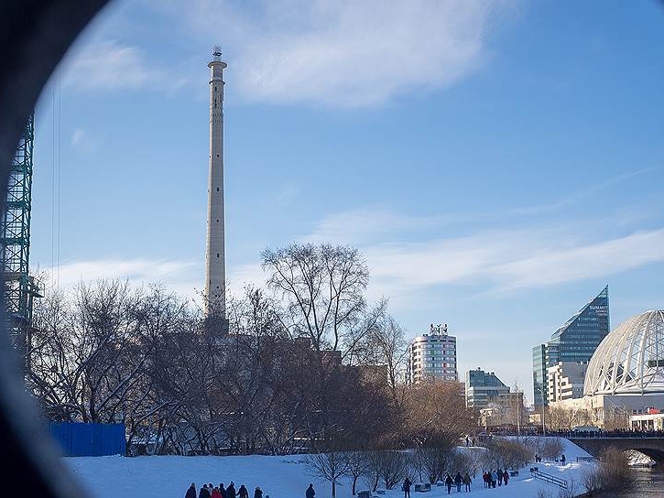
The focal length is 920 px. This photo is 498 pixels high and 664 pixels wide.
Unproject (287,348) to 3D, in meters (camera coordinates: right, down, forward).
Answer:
(-2.13, 4.74, 43.89)

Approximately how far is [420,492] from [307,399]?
681cm

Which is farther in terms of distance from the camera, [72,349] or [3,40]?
[72,349]

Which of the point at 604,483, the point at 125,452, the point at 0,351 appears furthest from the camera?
the point at 604,483

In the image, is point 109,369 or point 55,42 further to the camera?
point 109,369

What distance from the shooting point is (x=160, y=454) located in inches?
1661

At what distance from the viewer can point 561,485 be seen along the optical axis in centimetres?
4733

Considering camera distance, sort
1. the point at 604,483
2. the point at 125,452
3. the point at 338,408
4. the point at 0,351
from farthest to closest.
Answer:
the point at 604,483
the point at 338,408
the point at 125,452
the point at 0,351

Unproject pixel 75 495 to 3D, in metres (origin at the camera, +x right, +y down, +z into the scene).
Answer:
(-0.73, 0.71, 2.66)

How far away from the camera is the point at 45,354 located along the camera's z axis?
4015cm

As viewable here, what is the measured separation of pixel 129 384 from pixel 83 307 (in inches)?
157

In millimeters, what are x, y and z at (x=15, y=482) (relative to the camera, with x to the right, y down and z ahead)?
(-875, 647, 2579)

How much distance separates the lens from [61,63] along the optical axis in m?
3.04

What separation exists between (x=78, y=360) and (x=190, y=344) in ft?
16.4

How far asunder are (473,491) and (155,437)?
56.0 ft

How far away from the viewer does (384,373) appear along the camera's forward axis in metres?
47.3

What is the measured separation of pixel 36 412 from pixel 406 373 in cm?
5323

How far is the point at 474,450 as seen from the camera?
55.3m

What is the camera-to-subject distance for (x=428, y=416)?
5620 centimetres

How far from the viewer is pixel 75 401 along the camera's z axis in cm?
4009

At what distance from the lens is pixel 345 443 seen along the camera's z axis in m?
39.8

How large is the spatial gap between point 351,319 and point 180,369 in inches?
352

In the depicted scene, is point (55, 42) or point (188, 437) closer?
point (55, 42)
